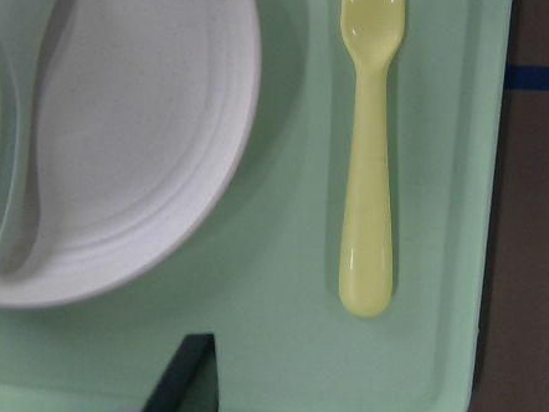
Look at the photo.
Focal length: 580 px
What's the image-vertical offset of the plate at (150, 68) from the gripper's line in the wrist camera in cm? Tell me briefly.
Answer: Offset is 7.7 cm up.
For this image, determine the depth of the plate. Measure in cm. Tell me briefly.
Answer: It's roughly 23.6 cm from the lens.
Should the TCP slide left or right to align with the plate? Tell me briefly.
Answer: The plate? left.
